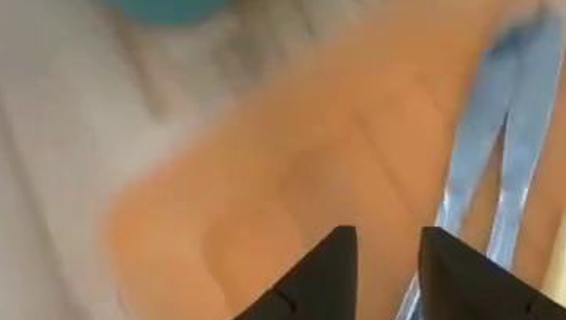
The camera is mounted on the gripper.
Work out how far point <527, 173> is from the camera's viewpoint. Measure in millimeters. 208 millimeters
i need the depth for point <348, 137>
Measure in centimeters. 23.8 centimeters
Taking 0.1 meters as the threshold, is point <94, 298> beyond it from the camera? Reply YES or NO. YES
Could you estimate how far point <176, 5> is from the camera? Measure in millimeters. 247 millimeters
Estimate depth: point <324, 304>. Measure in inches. 2.7 inches
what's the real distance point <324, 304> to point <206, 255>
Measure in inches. 7.2 inches
